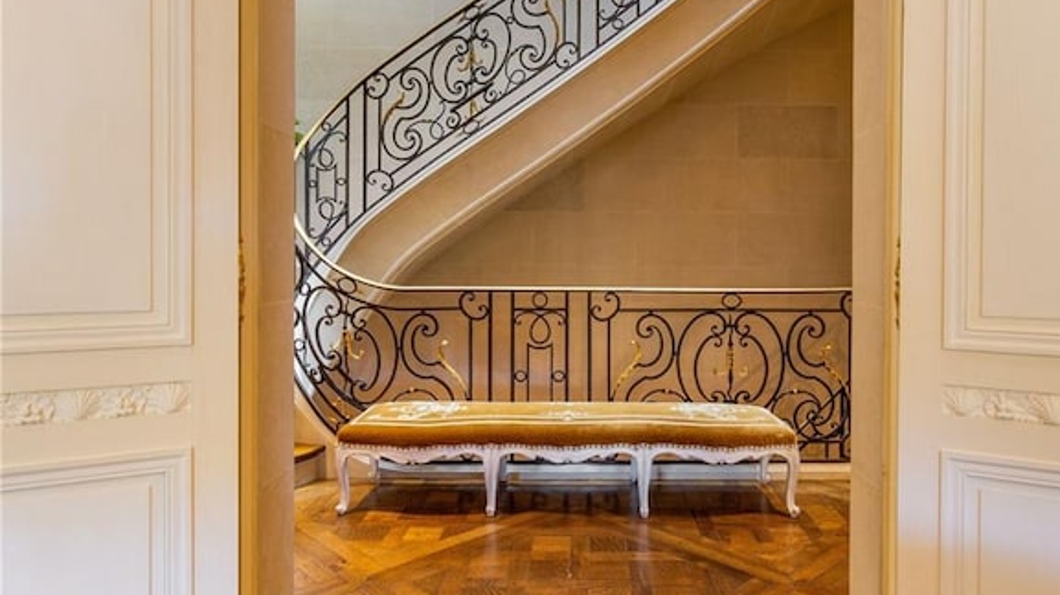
The length of the white bench frame is about two hundred fourteen centimetres.
The real-world length of the carved bench leg at column 491, row 478 comes to approximately thirty-two centimetres.
Lengthwise, the bench cushion comes in at around two hundred nine centimetres.
Measured across, the carved bench leg at column 491, row 478 comes to seven centimetres.
